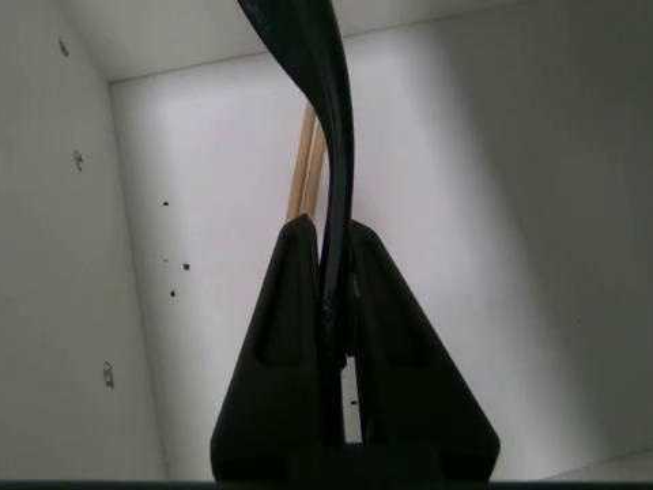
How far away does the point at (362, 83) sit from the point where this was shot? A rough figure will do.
30 centimeters
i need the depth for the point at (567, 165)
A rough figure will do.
28 centimeters
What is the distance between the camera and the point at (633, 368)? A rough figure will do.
25 centimeters
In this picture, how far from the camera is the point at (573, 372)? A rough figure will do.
25 centimeters
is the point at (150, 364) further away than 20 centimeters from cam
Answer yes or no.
yes
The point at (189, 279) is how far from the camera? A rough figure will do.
26 centimeters
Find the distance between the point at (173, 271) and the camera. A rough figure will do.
26 centimeters
